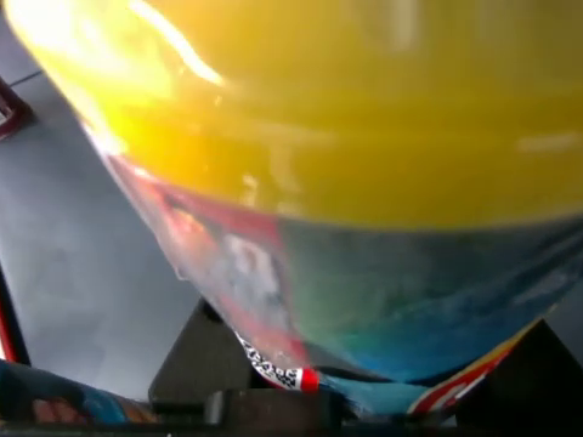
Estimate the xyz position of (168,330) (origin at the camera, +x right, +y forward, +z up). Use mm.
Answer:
(-71, 235, -65)

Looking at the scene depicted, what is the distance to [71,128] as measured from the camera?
35.4cm

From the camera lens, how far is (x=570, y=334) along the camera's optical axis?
0.20 meters

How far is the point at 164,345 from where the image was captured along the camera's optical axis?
0.758 feet

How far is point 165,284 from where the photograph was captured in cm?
25.3

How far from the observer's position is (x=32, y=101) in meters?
0.38

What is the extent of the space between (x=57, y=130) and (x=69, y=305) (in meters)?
0.17

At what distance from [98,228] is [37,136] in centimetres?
13.3

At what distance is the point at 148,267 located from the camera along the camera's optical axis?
26.2 cm

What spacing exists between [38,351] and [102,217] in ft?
0.31

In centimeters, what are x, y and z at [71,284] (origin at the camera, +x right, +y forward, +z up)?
(-14.0, 26.3, -4.2)

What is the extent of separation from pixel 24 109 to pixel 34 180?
9.5 centimetres

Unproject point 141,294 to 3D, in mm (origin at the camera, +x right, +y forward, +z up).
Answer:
(-92, 252, -47)

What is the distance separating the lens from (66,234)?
0.942ft

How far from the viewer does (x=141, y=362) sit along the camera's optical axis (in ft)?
0.74

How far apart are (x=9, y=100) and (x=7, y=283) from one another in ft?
0.59

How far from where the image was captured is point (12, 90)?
1.223 feet
